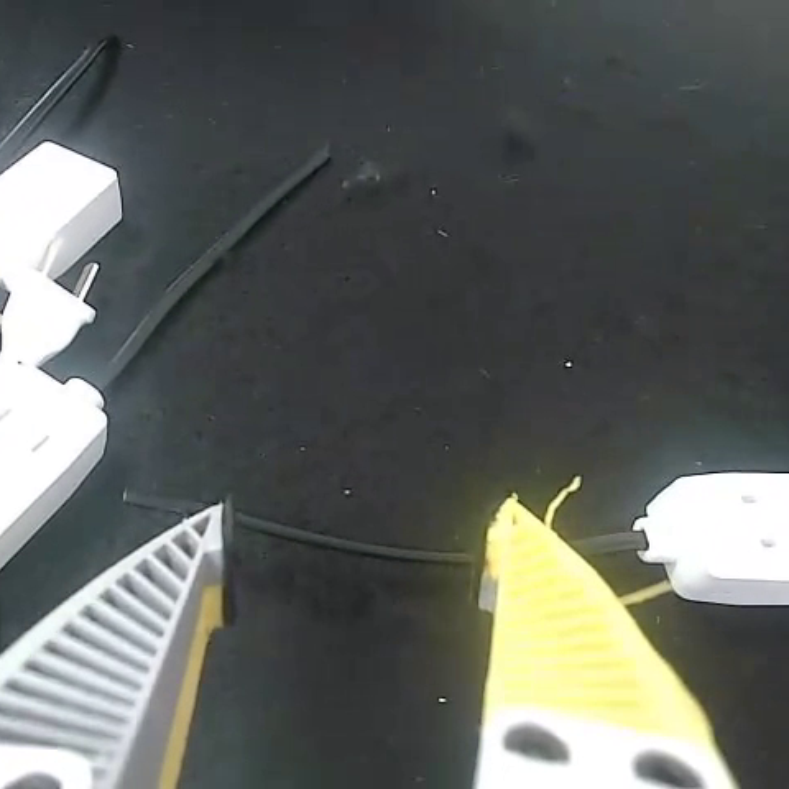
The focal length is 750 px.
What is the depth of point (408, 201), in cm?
26.7
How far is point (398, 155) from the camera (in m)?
0.280
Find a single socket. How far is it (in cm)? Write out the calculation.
Position in the image: (756, 533)
Edges: (739, 472), (739, 605)
Span in pixels = 605 - 472 = 133 px
Actual span: about 3.4 cm
Depth = focal length * actual span / span in pixels = 750 * 3.4 / 133 = 19.2 cm
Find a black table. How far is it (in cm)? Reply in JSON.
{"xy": [535, 198], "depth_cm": 27.2}
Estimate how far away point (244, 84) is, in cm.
29.6
